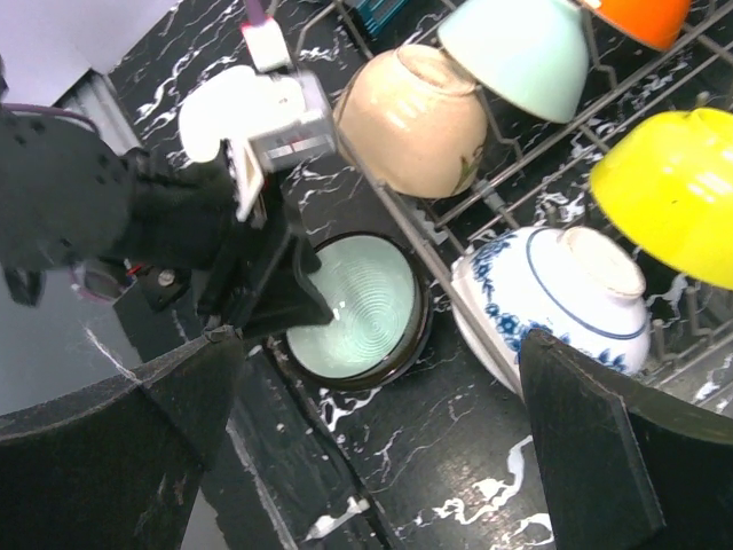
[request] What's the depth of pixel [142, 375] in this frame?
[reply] I'd estimate 106 mm.
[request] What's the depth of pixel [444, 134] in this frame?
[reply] I'd estimate 319 mm.
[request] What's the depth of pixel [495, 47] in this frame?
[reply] I'd estimate 319 mm.
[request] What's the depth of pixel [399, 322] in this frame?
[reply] I'd estimate 376 mm.
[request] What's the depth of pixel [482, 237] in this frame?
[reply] I'd estimate 416 mm.
